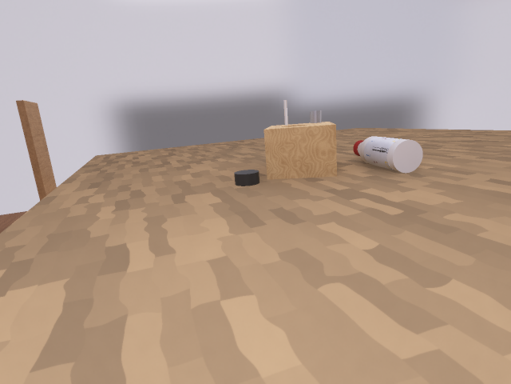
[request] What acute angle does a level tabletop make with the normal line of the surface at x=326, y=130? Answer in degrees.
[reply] about 0°
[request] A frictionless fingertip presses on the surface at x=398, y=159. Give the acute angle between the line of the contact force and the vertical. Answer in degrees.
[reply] about 90°
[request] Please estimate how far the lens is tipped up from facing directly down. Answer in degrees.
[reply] about 76°
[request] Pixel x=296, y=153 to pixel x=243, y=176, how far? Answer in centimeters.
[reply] about 9 cm
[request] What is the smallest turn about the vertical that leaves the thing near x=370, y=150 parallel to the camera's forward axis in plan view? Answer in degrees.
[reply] about 9°
